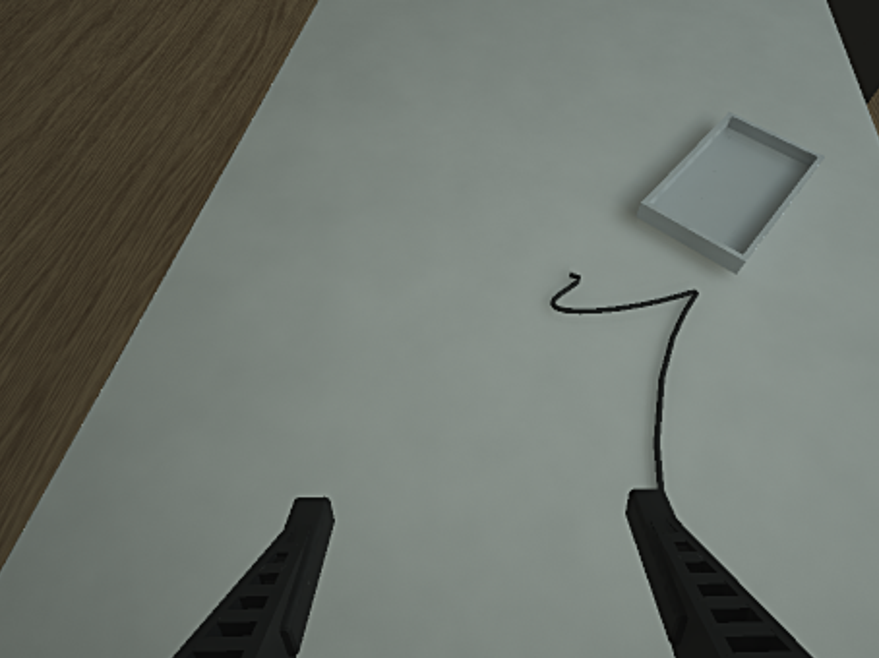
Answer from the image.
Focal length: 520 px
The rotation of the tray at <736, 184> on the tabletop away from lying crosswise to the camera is 47 deg.
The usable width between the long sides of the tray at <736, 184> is 7.2cm.
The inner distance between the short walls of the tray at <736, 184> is 12.9cm.
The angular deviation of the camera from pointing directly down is 32 deg.
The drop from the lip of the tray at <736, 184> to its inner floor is 1.0cm.
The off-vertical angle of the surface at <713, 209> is 90 deg.
